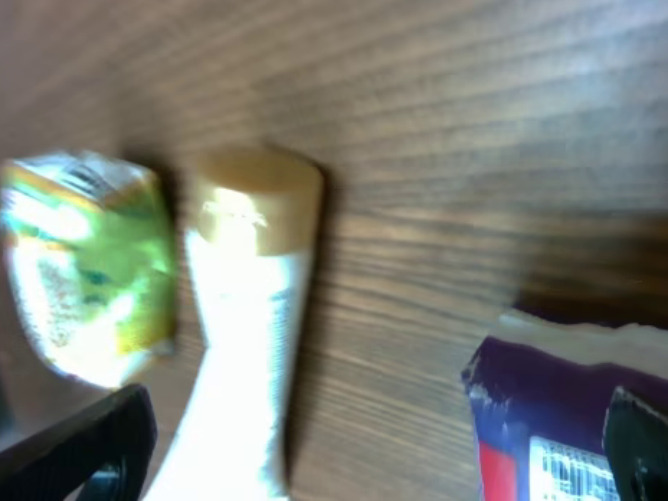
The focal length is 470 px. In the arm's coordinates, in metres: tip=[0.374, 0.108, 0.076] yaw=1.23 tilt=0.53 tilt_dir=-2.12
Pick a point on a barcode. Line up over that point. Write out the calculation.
Barcode: at (569, 471)
Spot straight below the gripper: (499, 270)
Gap right in the image ~ 0.036 m
Gap up in the image ~ -0.026 m
Image right, in the arm's axes = (cos(yaw), sin(yaw)) = (cos(1.23), sin(1.23)) = (0.334, 0.942)
Image up, in the arm's axes = (-sin(yaw), cos(yaw)) = (-0.942, 0.334)
Move = gap right * image right + gap up * image up = 0.036 * (0.334, 0.942) + (-0.026) * (-0.942, 0.334) = (0.037, 0.025) m
Goal = tip + move = (0.374, 0.108) + (0.037, 0.025) = (0.411, 0.133) m
Distance to move = sqrt(0.037**2 + 0.025**2) = 0.045 m
Lined up already (within 0.02 m)? 0.045 >= 0.02, so no
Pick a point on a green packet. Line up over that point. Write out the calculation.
Green packet: at (82, 218)
Spot straight below the gripper: (499, 270)
Gap right in the image ~ -0.177 m
Gap up in the image ~ 0.004 m
Image right, in the arm's axes = (cos(yaw), sin(yaw)) = (cos(1.23), sin(1.23)) = (0.334, 0.942)
Image up, in the arm's axes = (-sin(yaw), cos(yaw)) = (-0.942, 0.334)
Move = gap right * image right + gap up * image up = -0.177 * (0.334, 0.942) + 0.004 * (-0.942, 0.334) = (-0.063, -0.165) m
Goal = tip + move = (0.374, 0.108) + (-0.063, -0.165) = (0.311, -0.057) m
Distance to move = sqrt((-0.063)**2 + (-0.165)**2) = 0.177 m
Lined up already (within 0.02 m)? 0.177 >= 0.02, so no
